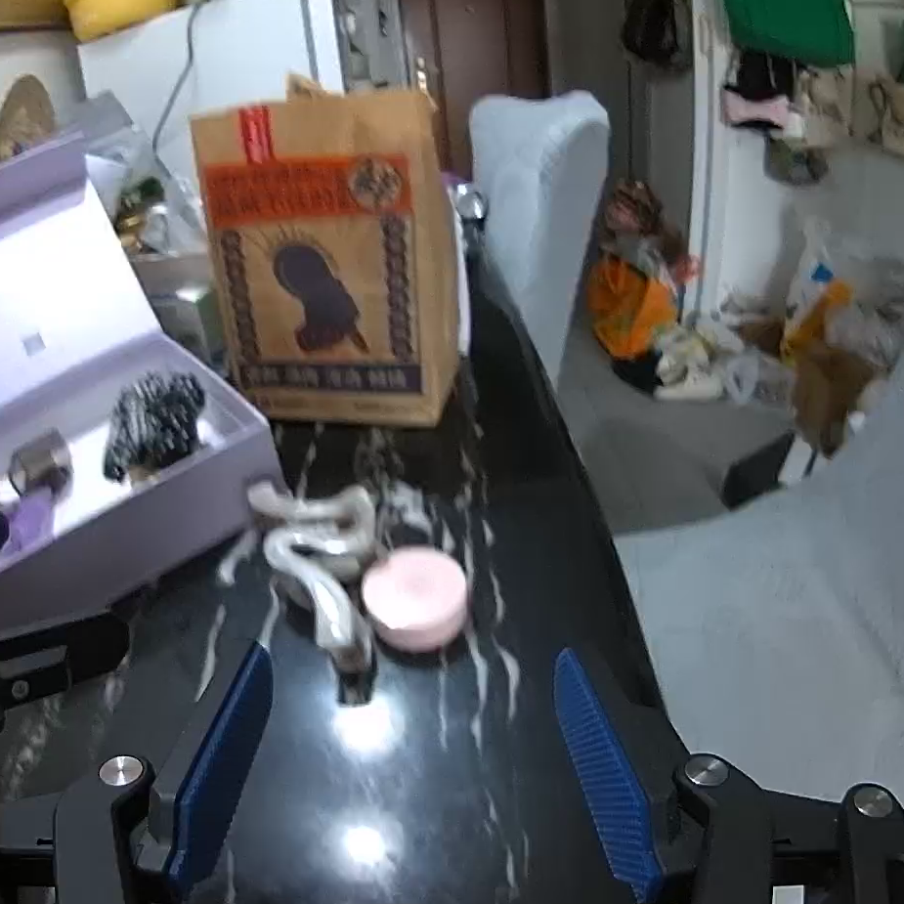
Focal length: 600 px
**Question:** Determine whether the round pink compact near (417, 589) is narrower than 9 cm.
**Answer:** yes

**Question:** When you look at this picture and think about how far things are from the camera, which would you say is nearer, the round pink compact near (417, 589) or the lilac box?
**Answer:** round pink compact

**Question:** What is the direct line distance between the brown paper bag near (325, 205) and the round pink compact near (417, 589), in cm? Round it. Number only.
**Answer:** 24

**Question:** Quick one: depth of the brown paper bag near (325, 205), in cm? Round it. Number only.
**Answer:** 34

